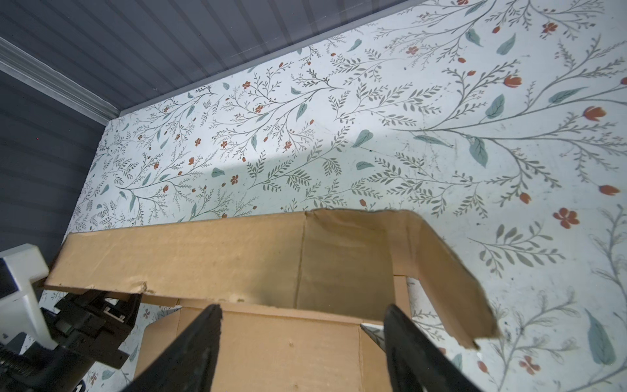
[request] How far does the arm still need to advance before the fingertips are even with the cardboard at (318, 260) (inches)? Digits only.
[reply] 0.8
